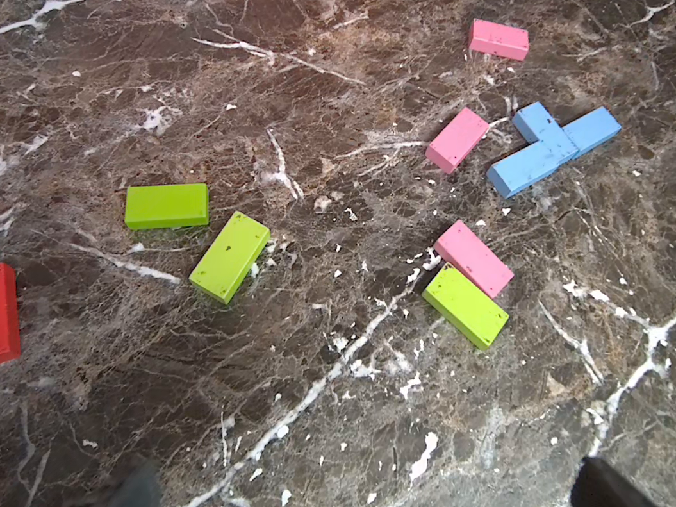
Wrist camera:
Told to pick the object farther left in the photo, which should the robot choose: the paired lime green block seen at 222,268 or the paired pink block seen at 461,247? The paired lime green block.
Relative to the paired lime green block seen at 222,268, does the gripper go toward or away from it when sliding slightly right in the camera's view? Away from.
